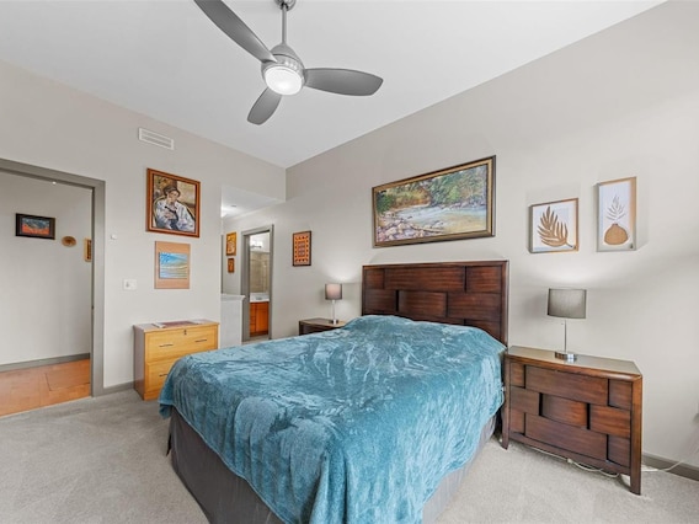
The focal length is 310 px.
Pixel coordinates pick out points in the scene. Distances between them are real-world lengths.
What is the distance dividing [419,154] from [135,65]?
2927 millimetres

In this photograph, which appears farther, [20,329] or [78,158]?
[20,329]

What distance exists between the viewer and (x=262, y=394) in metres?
1.49

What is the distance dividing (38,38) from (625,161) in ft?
15.6

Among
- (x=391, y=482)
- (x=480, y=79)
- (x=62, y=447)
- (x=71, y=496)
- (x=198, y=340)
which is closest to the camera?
(x=391, y=482)

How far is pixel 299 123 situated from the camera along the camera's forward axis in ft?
12.6

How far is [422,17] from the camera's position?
2.28 m

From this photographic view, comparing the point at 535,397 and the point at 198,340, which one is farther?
the point at 198,340

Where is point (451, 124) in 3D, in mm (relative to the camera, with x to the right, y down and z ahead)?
(1082, -1470, 3293)

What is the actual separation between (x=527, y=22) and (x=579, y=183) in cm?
130

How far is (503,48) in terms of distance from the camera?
2597 mm

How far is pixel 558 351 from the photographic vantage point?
8.29ft

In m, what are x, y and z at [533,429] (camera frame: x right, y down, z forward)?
(1.36, 1.24, 2.28)

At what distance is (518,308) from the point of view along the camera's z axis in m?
2.77

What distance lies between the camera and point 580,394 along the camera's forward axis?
82.6 inches

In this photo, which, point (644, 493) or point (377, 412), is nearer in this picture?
point (377, 412)

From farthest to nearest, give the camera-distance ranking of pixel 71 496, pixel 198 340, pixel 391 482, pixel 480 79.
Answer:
pixel 198 340 → pixel 480 79 → pixel 71 496 → pixel 391 482

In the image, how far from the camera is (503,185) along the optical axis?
291 centimetres

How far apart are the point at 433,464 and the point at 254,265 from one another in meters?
6.08

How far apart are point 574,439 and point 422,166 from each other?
279 cm

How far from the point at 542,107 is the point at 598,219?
1.10 meters

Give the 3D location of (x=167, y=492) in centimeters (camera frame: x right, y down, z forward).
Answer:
(-109, 138, 181)

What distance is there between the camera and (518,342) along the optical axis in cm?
276
